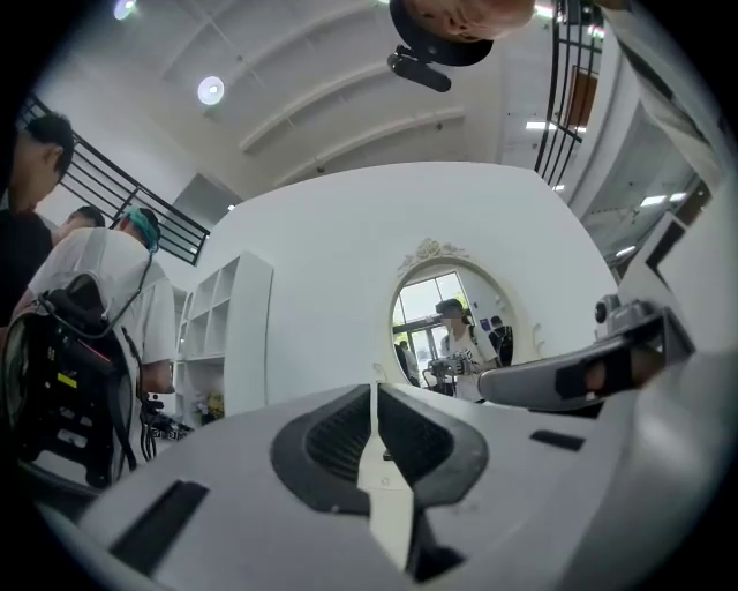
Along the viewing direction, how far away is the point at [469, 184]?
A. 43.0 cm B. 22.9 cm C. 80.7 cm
C
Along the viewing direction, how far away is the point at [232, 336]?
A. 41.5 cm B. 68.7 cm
B
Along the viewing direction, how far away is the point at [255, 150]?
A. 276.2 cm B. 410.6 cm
A
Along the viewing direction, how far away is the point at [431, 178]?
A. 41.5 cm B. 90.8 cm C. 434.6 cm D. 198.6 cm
B
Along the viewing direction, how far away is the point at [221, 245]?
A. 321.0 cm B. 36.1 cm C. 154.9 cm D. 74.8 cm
C
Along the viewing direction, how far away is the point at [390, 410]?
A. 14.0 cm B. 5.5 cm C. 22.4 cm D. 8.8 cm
D
